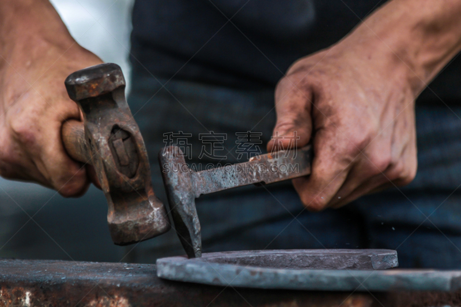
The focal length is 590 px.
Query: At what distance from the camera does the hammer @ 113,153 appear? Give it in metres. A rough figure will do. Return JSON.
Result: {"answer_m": 0.34}
